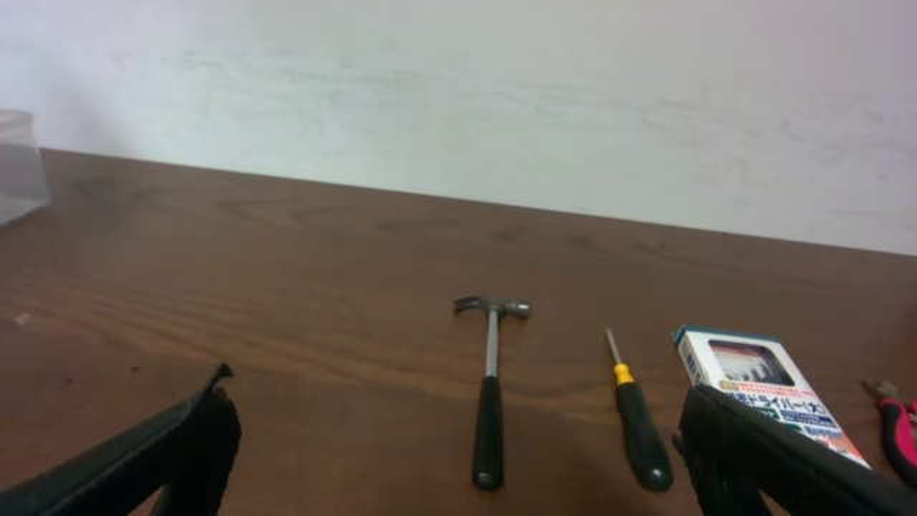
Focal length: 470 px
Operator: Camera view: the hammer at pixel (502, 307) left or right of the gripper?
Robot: right
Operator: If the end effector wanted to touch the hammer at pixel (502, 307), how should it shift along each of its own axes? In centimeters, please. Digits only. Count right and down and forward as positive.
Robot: (4.0, 14.0, 28.2)
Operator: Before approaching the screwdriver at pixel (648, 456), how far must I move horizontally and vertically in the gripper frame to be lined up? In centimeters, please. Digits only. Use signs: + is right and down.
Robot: (11.7, 15.5)
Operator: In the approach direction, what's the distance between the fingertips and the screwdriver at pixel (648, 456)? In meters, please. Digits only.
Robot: 0.133
